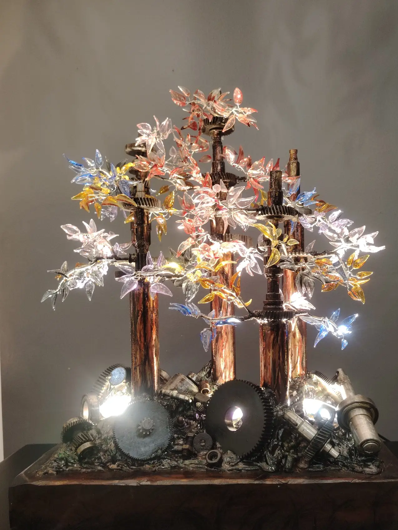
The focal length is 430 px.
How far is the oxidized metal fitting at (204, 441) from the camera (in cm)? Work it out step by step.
Edge pixels: (202, 432), (202, 452)
True size ≈ 3.9 cm
Apparent size = 452 − 432 = 20 px
Distance from the camera = focal length × true size ÷ apparent size = 430 × 3.9 ÷ 20 = 83.8 cm
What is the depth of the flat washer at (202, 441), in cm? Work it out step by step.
Edge pixels: (202, 432), (202, 452)
True size ≈ 3.9 cm
Apparent size = 452 − 432 = 20 px
Distance from the camera = focal length × true size ÷ apparent size = 430 × 3.9 ÷ 20 = 83.8 cm
